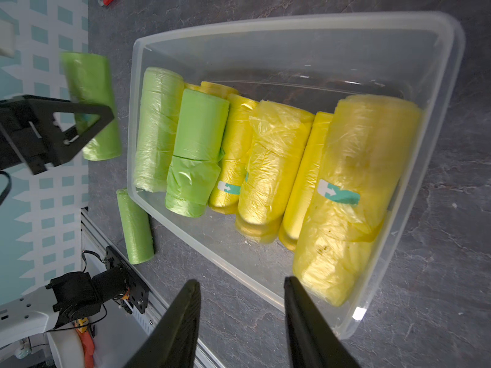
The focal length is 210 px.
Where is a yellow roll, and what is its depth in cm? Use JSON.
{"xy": [368, 143], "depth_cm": 12.4}
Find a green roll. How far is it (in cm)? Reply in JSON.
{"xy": [133, 215], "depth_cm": 41.0}
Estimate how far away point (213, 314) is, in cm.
35.5
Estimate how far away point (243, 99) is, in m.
0.22
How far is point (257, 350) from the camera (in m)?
0.31
